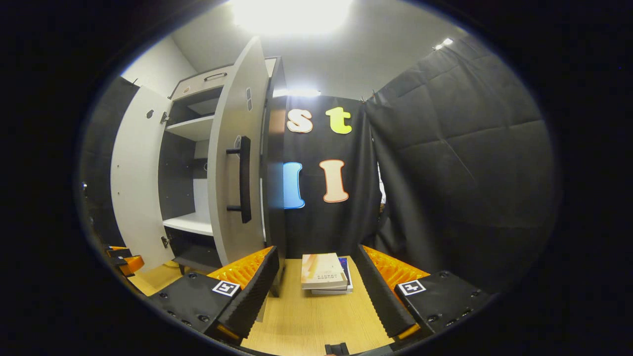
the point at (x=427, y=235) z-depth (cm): 56.3
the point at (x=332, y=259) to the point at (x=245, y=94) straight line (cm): 77.9
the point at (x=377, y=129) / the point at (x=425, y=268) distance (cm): 99.7
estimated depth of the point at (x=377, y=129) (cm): 96.6
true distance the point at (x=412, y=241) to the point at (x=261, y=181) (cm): 75.2
